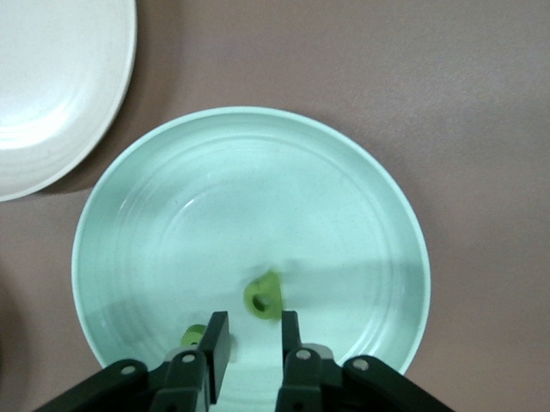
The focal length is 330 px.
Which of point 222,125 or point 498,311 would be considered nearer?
point 222,125

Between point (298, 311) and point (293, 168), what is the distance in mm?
87

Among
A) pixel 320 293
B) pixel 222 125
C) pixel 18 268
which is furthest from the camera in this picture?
pixel 18 268

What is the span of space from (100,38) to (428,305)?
0.230 meters

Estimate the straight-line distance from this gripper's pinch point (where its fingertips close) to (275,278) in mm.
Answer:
40

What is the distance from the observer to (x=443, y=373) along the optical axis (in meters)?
0.212

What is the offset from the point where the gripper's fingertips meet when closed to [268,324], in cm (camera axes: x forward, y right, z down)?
(4.3, 0.6, 1.3)

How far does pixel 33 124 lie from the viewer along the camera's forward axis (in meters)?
0.197

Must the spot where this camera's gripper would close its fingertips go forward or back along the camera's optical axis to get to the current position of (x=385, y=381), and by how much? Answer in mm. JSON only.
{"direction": "back", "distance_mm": 64}

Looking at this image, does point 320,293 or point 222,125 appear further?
point 320,293

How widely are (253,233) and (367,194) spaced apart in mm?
69

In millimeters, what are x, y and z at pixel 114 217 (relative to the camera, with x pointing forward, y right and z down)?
(190, -93, 6)

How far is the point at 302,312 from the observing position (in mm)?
203

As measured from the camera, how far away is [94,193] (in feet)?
0.586

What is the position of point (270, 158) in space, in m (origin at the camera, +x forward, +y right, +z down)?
(0.186, -0.004, -0.027)

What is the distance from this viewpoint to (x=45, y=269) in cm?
22.0

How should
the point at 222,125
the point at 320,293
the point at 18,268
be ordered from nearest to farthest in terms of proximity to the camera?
the point at 222,125 < the point at 320,293 < the point at 18,268

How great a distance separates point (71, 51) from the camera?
0.189 m

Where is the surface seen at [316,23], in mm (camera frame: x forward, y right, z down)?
(183, 22, -102)

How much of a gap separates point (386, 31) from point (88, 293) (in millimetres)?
225

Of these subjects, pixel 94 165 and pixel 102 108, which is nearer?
pixel 102 108

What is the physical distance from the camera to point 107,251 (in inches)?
7.66

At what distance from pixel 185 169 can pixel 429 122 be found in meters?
0.141

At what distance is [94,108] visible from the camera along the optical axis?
0.185 meters

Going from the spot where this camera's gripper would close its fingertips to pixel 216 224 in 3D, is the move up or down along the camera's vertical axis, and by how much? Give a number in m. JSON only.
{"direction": "up", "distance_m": 0.050}

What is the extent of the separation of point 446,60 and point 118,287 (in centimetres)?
23.1

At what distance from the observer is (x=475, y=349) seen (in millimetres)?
207
